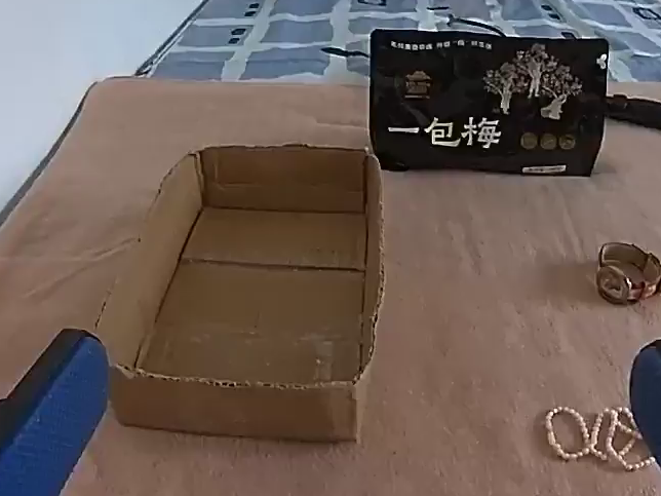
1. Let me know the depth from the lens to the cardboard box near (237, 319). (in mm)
451
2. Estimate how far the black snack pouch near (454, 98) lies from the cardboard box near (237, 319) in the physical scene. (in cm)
30.1
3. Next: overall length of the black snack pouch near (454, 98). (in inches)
9.3
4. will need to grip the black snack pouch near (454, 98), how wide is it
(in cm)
13.6
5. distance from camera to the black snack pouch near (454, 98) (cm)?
61.3
